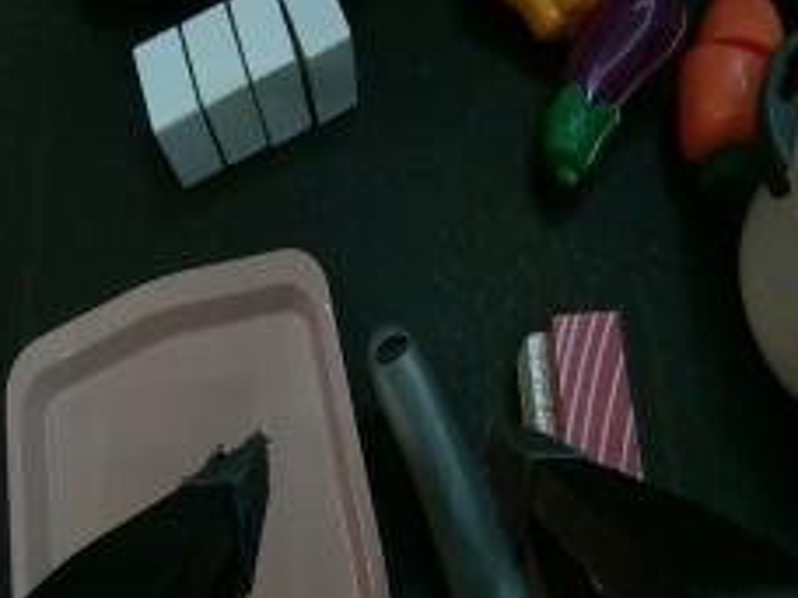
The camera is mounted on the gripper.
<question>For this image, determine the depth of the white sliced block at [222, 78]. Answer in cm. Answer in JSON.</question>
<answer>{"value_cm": 23.6}</answer>
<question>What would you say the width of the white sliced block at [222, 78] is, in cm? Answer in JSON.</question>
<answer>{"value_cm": 2.1}</answer>
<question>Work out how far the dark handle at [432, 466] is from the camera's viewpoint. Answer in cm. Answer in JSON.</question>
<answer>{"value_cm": 19.7}</answer>
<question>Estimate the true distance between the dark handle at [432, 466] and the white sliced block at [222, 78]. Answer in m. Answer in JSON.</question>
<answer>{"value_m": 0.153}</answer>
